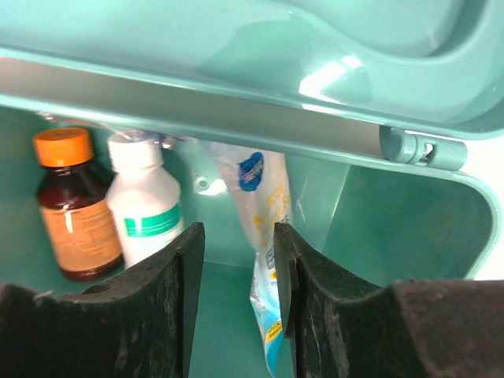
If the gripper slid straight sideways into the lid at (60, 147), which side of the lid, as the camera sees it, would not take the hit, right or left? left
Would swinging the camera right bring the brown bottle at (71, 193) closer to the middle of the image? no
